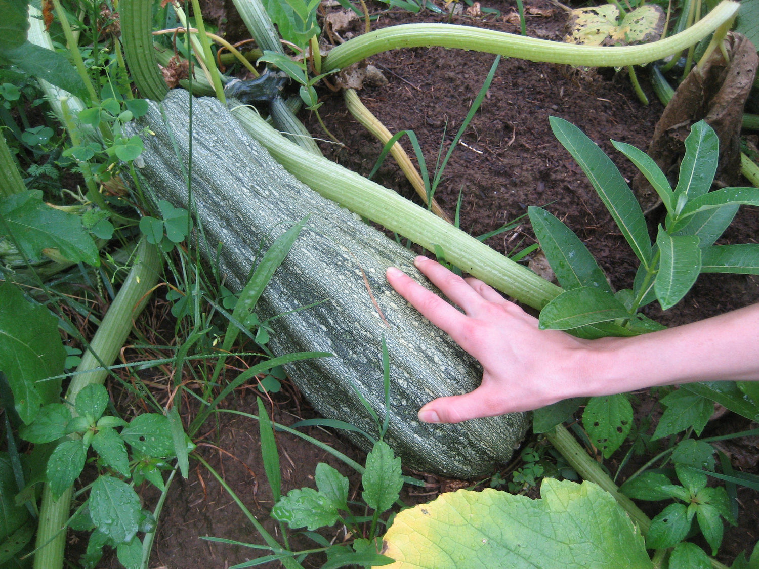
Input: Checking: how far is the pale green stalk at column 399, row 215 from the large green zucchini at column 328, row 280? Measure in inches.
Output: 3.7
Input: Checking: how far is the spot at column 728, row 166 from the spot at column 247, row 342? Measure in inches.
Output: 18.8
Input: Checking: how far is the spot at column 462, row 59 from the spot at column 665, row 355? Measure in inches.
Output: 17.1
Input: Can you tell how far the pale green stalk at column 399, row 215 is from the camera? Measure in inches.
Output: 21.3
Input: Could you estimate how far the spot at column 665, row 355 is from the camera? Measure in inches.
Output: 15.3
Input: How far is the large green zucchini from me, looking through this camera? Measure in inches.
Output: 19.4
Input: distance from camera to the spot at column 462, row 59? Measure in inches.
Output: 27.5
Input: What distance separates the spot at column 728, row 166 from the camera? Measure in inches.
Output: 23.7
